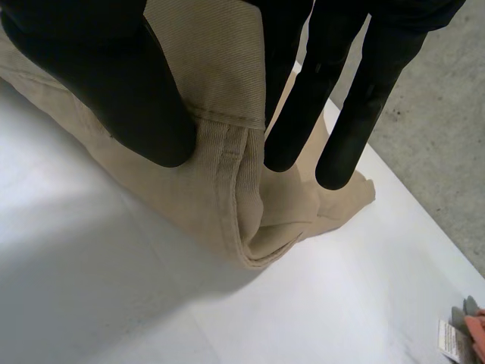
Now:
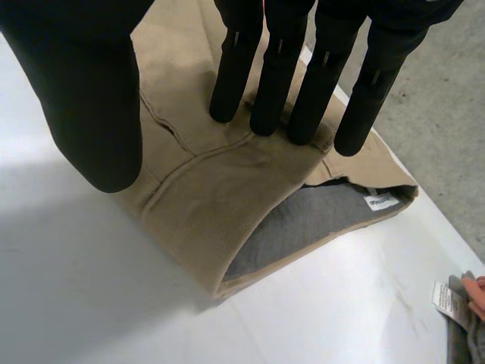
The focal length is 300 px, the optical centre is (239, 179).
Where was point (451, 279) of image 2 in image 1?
[453, 312]
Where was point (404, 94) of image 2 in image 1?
[398, 112]
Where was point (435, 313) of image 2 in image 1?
[442, 359]
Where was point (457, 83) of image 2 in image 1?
[450, 102]
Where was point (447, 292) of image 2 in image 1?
[451, 331]
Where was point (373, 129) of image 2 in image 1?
[369, 146]
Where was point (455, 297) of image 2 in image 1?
[459, 337]
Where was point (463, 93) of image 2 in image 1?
[457, 112]
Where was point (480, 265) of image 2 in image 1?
[480, 280]
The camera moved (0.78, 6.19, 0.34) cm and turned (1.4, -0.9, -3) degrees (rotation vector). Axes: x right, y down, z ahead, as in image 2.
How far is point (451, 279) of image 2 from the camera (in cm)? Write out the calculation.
Match in image 1: (453, 312)
Lens distortion: small
With the camera's turn undone = (453, 312) rotated by (-1.4, 0.9, 3) degrees = (455, 334)
Disparity in y = 334 - 279 = 55 px
Pixels from centre = 334 - 179 = 155 px
Depth = (focal length · move down - pixels from centre · move ahead) / disparity = (300 · 6.19 - 155 · 0.34) / 55 = (1857 - 52.7) / 55 = 1804.3 / 55 = 32.8 cm
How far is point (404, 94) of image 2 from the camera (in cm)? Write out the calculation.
Match in image 1: (398, 112)
Lens distortion: small
With the camera's turn undone = (398, 112) rotated by (-1.4, 0.9, 3) degrees = (406, 128)
Disparity in y = 128 - 94 = 34 px
Pixels from centre = 128 - 179 = -51 px
Depth = (focal length · move down - pixels from centre · move ahead) / disparity = (300 · 6.19 - (-51) · 0.34) / 34 = (1857 - (-17.34)) / 34 = 1874.34 / 34 = 55.1 cm
